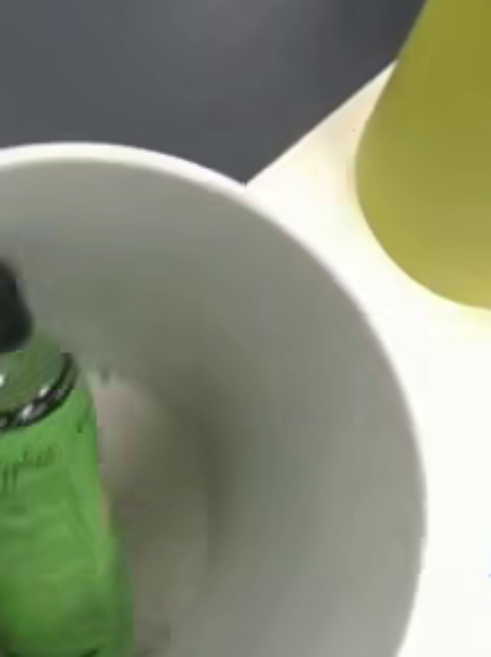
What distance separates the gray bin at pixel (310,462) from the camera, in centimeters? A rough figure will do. approximately 36 centimetres
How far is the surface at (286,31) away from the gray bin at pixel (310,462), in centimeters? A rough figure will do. approximately 126 centimetres
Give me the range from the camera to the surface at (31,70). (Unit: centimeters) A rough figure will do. approximately 137 centimetres
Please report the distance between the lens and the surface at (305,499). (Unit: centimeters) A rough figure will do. approximately 36 centimetres
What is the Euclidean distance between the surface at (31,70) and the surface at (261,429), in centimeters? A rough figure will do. approximately 112 centimetres
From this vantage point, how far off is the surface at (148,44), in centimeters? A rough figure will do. approximately 142 centimetres
